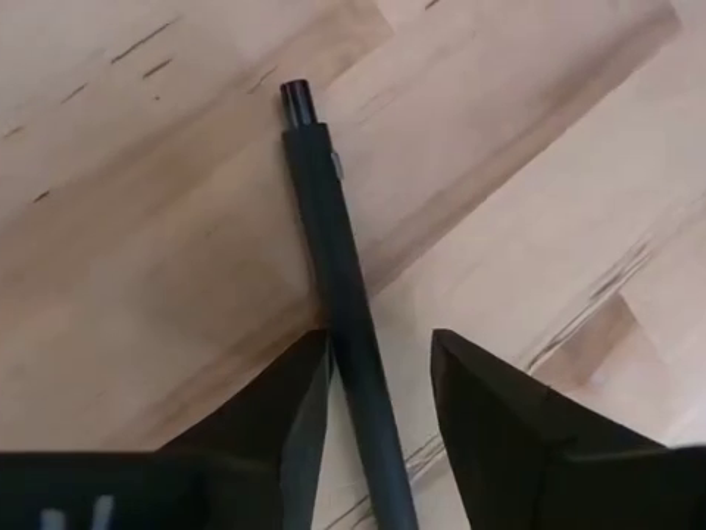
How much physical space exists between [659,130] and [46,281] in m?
0.14

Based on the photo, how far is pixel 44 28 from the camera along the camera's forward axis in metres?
0.08

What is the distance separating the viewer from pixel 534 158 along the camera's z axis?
0.360ft

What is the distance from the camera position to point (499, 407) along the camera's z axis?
0.231ft

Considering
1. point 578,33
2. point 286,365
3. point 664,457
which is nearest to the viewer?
point 664,457

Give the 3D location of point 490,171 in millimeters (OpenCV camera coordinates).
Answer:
(30, -21, 107)

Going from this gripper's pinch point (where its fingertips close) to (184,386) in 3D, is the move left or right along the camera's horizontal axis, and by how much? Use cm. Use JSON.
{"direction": "left", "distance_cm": 4.1}

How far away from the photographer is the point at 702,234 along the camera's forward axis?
0.413 ft

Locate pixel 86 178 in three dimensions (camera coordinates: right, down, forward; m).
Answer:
(-0.048, -0.016, 0.085)

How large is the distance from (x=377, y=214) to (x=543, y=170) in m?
0.04

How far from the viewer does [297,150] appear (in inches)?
3.62

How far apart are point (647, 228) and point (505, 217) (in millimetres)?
41

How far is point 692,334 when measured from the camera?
0.13 m

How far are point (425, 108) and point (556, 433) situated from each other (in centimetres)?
6.8

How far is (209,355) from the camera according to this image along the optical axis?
0.09 metres

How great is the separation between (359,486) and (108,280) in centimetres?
6.9

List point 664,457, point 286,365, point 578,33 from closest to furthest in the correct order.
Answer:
1. point 664,457
2. point 286,365
3. point 578,33

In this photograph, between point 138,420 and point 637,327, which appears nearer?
point 138,420

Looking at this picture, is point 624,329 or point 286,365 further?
point 624,329

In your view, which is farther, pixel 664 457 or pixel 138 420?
pixel 138 420

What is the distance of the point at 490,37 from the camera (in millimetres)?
104

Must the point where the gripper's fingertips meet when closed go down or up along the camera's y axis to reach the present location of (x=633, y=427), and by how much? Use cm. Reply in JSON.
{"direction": "down", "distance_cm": 2.4}

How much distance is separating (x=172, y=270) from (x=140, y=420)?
0.03 metres

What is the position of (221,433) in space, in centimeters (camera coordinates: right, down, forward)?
(-1.7, 2.2, 6.1)

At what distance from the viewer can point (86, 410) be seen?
8.9 cm

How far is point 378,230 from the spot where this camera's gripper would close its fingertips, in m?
0.03

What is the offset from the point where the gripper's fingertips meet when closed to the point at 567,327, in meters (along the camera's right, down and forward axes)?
(0.044, -0.004, 0.008)
